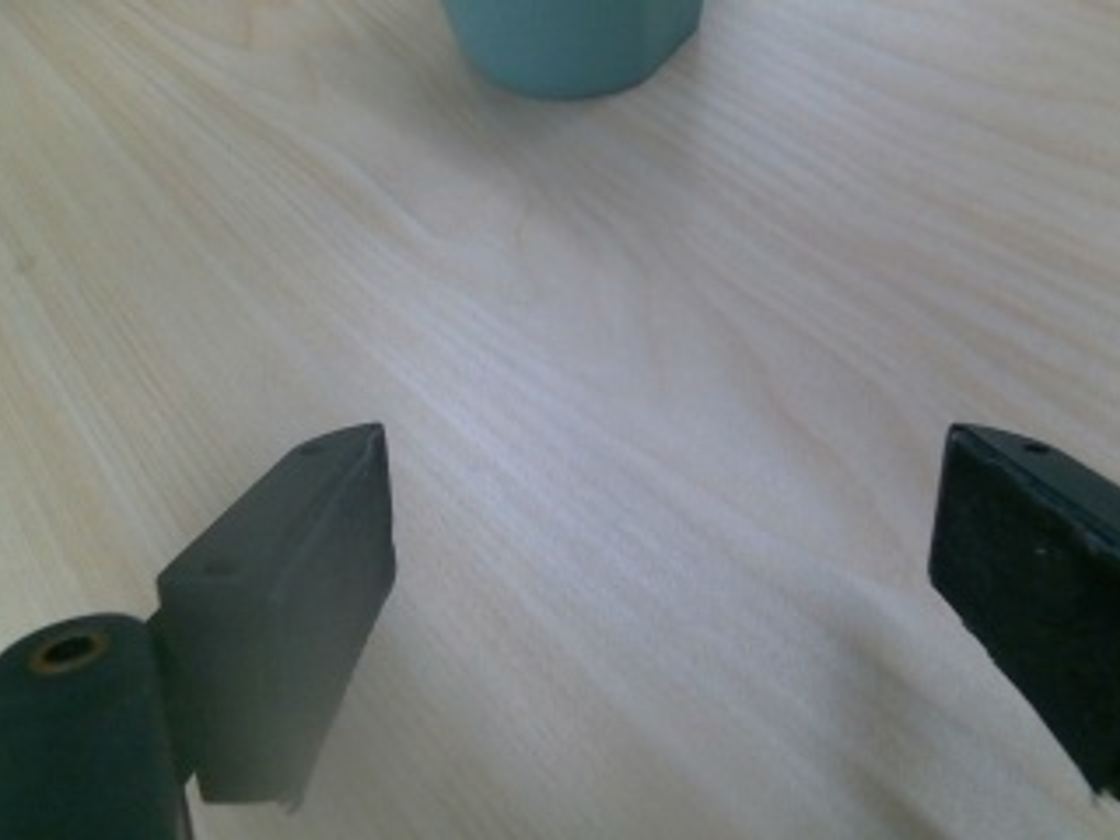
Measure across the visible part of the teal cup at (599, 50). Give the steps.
Actual size: about 5.8 cm
Endpoints: (463, 50), (677, 50)
Size in the image = 677 - 463 = 214 px
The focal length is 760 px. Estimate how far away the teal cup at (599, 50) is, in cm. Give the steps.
Distance from the camera = focal length * actual size / size in the image = 760 * 5.8 / 214 = 20.6 cm
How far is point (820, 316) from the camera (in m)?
0.163
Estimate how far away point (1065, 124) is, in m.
0.182
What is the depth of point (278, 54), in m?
0.232
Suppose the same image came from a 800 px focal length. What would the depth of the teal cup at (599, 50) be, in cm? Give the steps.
Distance from the camera = focal length * actual size / size in the image = 800 * 5.8 / 214 = 21.7 cm
